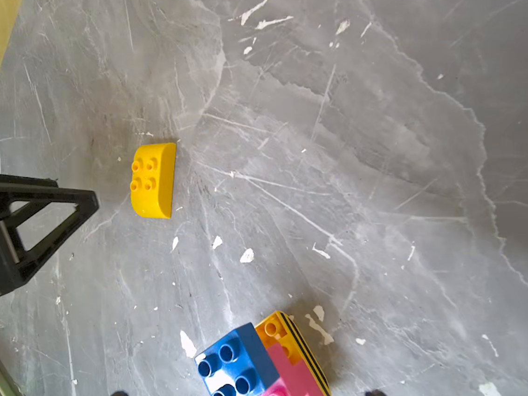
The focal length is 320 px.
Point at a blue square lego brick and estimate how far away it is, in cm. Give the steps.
Position in the image: (236, 369)
Opposite edges: (206, 386), (267, 353)
Apparent size = √((267 − 206)² + (386 − 353)²) = 69 px
Real size ≈ 3.6 cm
Depth = focal length × real size ÷ apparent size = 320 × 3.6 ÷ 69 = 16.7 cm
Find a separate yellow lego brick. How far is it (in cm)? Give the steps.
Position in the image: (154, 157)
Opposite edges: (132, 178), (173, 181)
Apparent size = √((173 − 132)² + (181 − 178)²) = 41 px
Real size ≈ 3.7 cm
Depth = focal length × real size ÷ apparent size = 320 × 3.7 ÷ 41 = 28.9 cm
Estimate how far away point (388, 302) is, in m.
0.20
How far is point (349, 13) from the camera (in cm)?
22.1
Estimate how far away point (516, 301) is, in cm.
17.2
